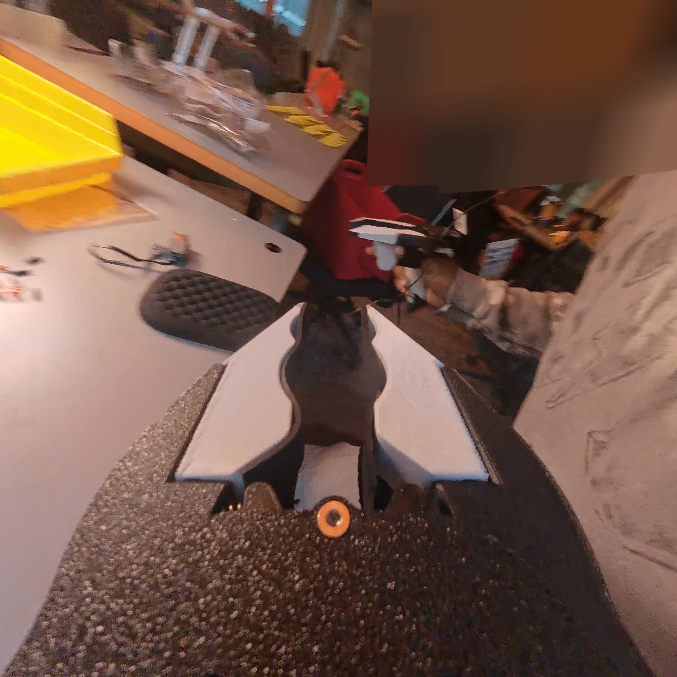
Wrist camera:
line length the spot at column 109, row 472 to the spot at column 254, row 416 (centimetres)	25.9
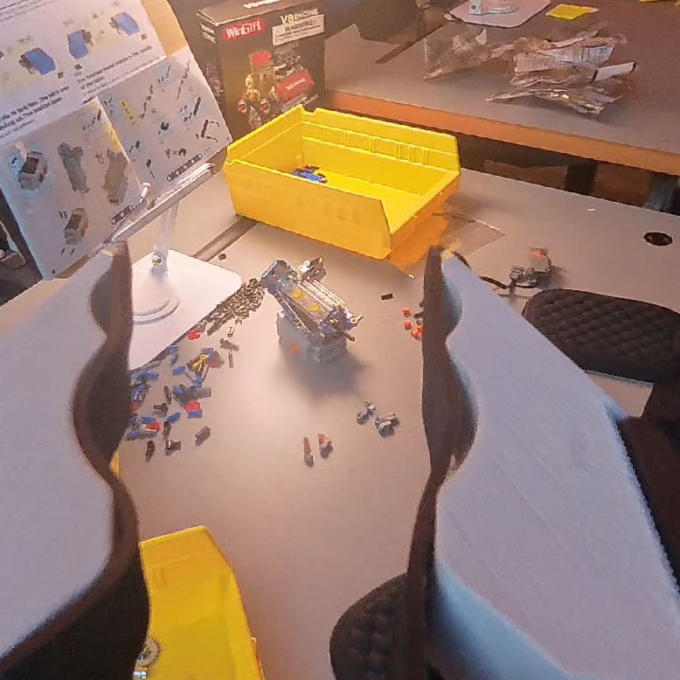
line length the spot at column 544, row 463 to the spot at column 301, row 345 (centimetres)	72.7
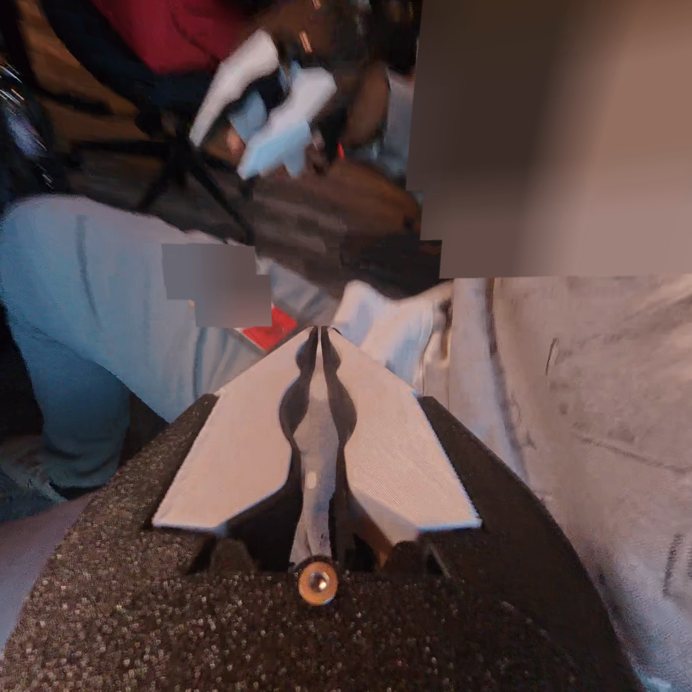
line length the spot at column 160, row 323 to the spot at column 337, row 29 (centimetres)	28.9
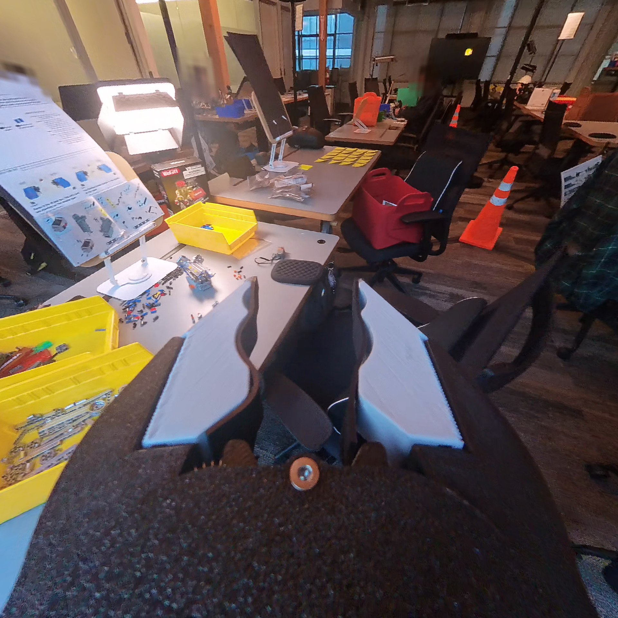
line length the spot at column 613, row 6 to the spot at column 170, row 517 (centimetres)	823.4
